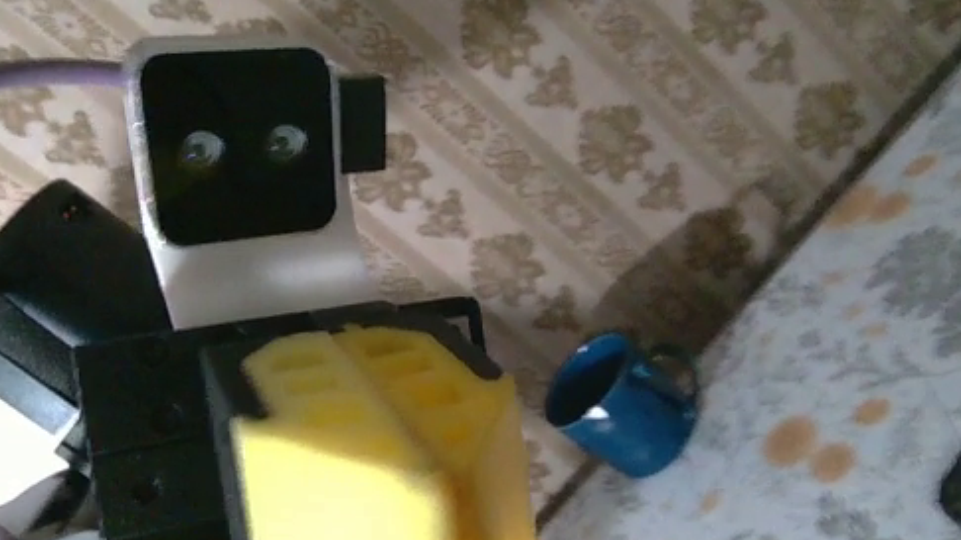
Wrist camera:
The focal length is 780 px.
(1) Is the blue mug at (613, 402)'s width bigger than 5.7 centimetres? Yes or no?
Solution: Yes
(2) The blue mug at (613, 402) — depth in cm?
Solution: Its depth is about 55.5 centimetres.
